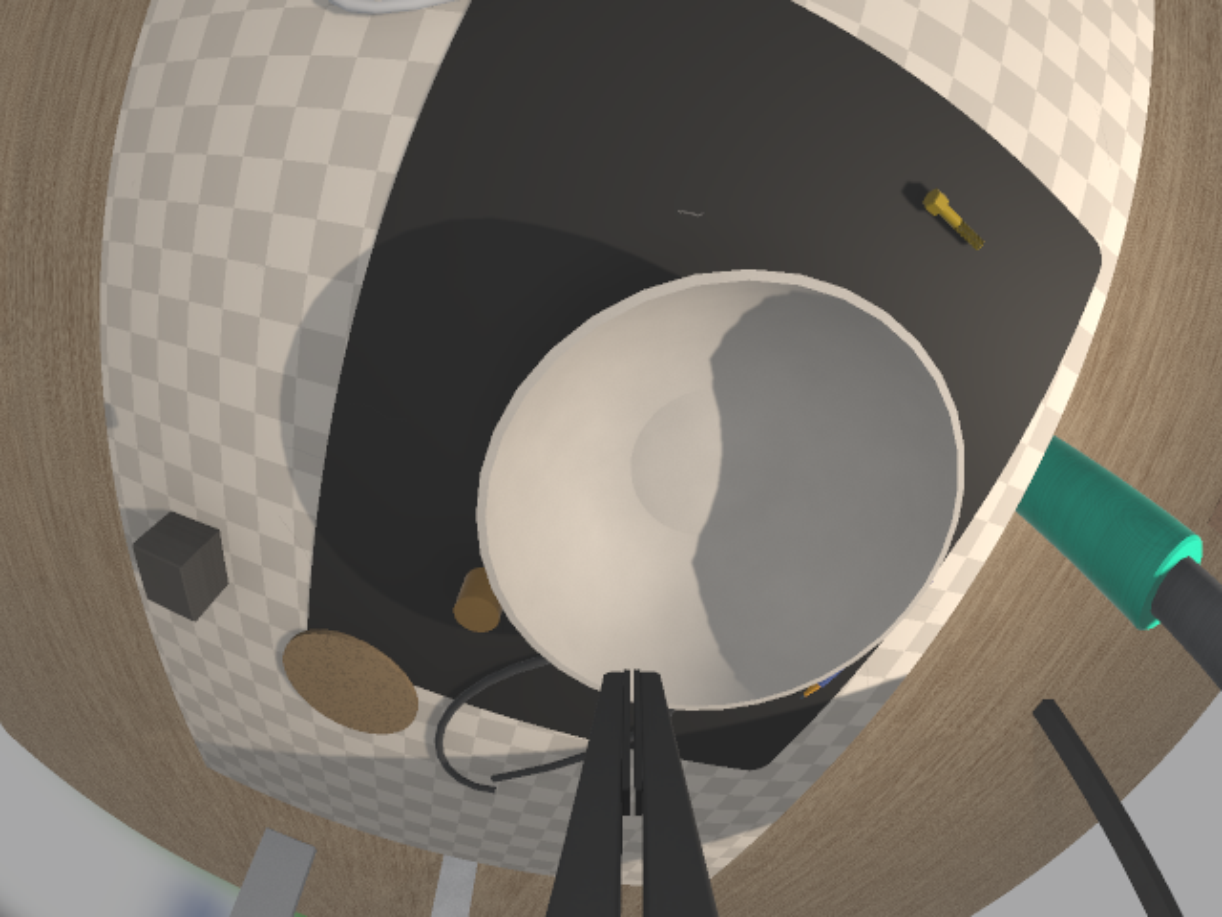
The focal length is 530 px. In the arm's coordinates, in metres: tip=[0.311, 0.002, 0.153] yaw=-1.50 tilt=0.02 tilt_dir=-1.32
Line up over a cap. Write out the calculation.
Cap: at (478, 602)
Going straight down, the gripper lands at: (622, 431)
Gap right in the image ≈ -0.065 m
Gap up in the image ≈ -0.072 m
Image right, in the arm's axes = (cos(yaw), sin(yaw)) = (cos(-1.50), sin(-1.50)) = (0.071, -0.997)
Image up, in the arm's axes = (-sin(yaw), cos(yaw)) = (0.997, 0.071)
Move = gap right · image right + gap up · image up = -0.065 · (0.071, -0.997) + (-0.072) · (0.997, 0.071) = (-0.076, 0.060) m
New position = tip + move = (0.311, 0.002) + (-0.076, 0.060) = (0.235, 0.062) m
Length of the move = √((-0.076)² + 0.060²) = 0.097 m
Lined up to begin with (within 0.02 m)? 0.097 ≥ 0.02, so no
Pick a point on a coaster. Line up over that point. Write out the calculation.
Coaster: at (350, 681)
Going straight down, the gripper lands at: (622, 431)
Gap right in the image ≈ -0.166 m
Gap up in the image ≈ -0.155 m
Image right, in the arm's axes = (cos(yaw), sin(yaw)) = (cos(-1.50), sin(-1.50)) = (0.071, -0.997)
Image up, in the arm's axes = (-sin(yaw), cos(yaw)) = (0.997, 0.071)
Move = gap right · image right + gap up · image up = -0.166 · (0.071, -0.997) + (-0.155) · (0.997, 0.071) = (-0.166, 0.154) m
New position = tip + move = (0.311, 0.002) + (-0.166, 0.154) = (0.145, 0.156) m
Length of the move = √((-0.166)² + 0.154²) = 0.226 m
Lined up to begin with (within 0.02 m)? 0.226 ≥ 0.02, so no
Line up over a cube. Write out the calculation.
Cube: at (182, 564)
Going straight down, the gripper lands at: (622, 431)
Gap right in the image ≈ -0.223 m
Gap up in the image ≈ -0.051 m
Image right, in the arm's axes = (cos(yaw), sin(yaw)) = (cos(-1.50), sin(-1.50)) = (0.071, -0.997)
Image up, in the arm's axes = (-sin(yaw), cos(yaw)) = (0.997, 0.071)
Move = gap right · image right + gap up · image up = -0.223 · (0.071, -0.997) + (-0.051) · (0.997, 0.071) = (-0.067, 0.219) m
New position = tip + move = (0.311, 0.002) + (-0.067, 0.219) = (0.244, 0.221) m
Length of the move = √((-0.067)² + 0.219²) = 0.229 m
Lined up to begin with (within 0.02 m)? 0.229 ≥ 0.02, so no
